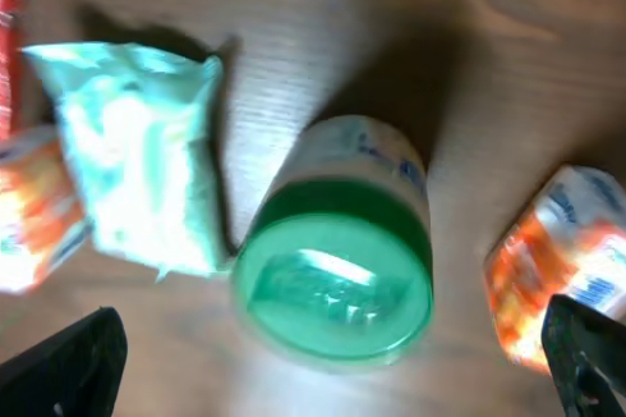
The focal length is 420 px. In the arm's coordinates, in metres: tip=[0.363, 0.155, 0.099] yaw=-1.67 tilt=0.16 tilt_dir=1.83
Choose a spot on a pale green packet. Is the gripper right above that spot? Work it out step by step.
Pale green packet: pixel (130, 91)
Spot straight below the gripper: (344, 237)
Error right in the picture: about -0.101 m
Error up in the picture: about 0.027 m
Picture right, in the arm's axes = (cos(yaw), sin(yaw)) = (cos(-1.67), sin(-1.67)) = (-0.099, -0.995)
Picture up, in the arm's axes = (-sin(yaw), cos(yaw)) = (0.995, -0.099)
Move = error right * picture right + error up * picture up = -0.101 * (-0.099, -0.995) + 0.027 * (0.995, -0.099) = (0.037, 0.098) m
Goal = tip + move = (0.363, 0.155) + (0.037, 0.098) = (0.400, 0.253) m
Distance to move = sqrt(0.037^2 + 0.098^2) = 0.105 m
Lined up (within 0.02 m)? 0.105 >= 0.02, so no
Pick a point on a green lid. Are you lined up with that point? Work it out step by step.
Green lid: pixel (332, 278)
Spot straight below the gripper: (344, 237)
Error right in the picture: about -0.004 m
Error up in the picture: about -0.014 m
Picture right, in the arm's axes = (cos(yaw), sin(yaw)) = (cos(-1.67), sin(-1.67)) = (-0.099, -0.995)
Picture up, in the arm's axes = (-sin(yaw), cos(yaw)) = (0.995, -0.099)
Move = error right * picture right + error up * picture up = -0.004 * (-0.099, -0.995) + (-0.014) * (0.995, -0.099) = (-0.014, 0.005) m
Goal = tip + move = (0.363, 0.155) + (-0.014, 0.005) = (0.349, 0.160) m
Distance to move = sqrt((-0.014)^2 + 0.005^2) = 0.015 m
Lined up (within 0.02 m)? 0.015 < 0.02, so yes
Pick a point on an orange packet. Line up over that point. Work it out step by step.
Orange packet: pixel (19, 206)
Spot straight below the gripper: (344, 237)
Error right in the picture: about -0.156 m
Error up in the picture: about -0.023 m, ignoring height (the point only appears above the landing spot because of the viewpoint)
Picture right, in the arm's axes = (cos(yaw), sin(yaw)) = (cos(-1.67), sin(-1.67)) = (-0.099, -0.995)
Picture up, in the arm's axes = (-sin(yaw), cos(yaw)) = (0.995, -0.099)
Move = error right * picture right + error up * picture up = -0.156 * (-0.099, -0.995) + (-0.023) * (0.995, -0.099) = (-0.007, 0.157) m
Goal = tip + move = (0.363, 0.155) + (-0.007, 0.157) = (0.356, 0.312) m
Distance to move = sqrt((-0.007)^2 + 0.157^2) = 0.157 m
Lined up to begin with (within 0.02 m)? 0.157 >= 0.02, so no
